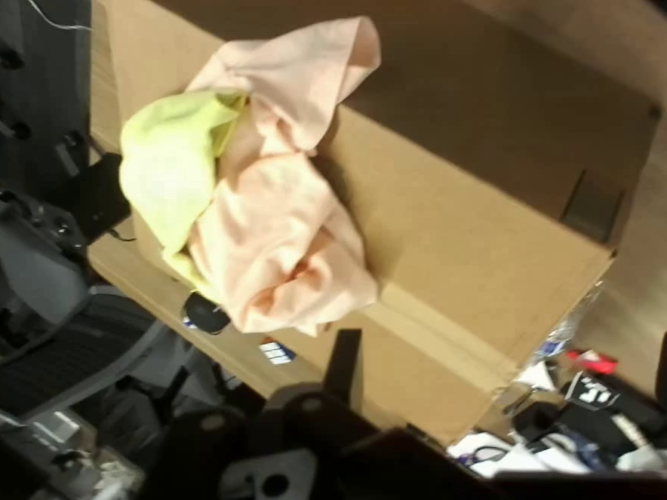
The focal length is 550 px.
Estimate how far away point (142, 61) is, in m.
0.48
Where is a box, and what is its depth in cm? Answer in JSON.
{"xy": [484, 148], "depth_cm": 43.1}
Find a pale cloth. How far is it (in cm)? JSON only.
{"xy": [273, 240], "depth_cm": 46.9}
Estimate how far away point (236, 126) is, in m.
0.43
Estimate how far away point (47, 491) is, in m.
2.92
